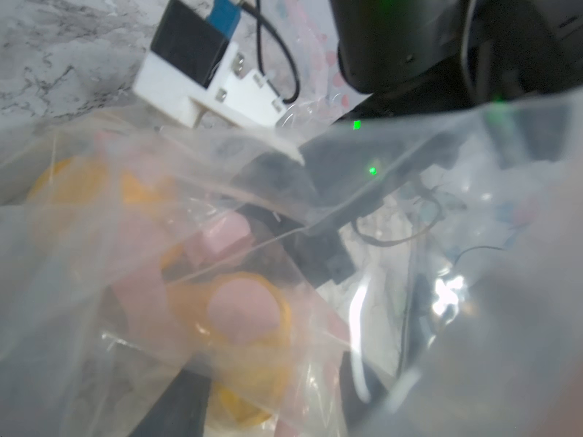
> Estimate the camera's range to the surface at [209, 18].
approximately 10.8 centimetres
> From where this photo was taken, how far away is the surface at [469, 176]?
approximately 13.4 centimetres
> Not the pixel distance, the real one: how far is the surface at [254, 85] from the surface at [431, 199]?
approximately 10.8 centimetres
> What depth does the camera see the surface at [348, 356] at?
approximately 9.8 centimetres
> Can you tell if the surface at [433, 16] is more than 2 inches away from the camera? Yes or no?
yes
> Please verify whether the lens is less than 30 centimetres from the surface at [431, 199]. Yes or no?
yes
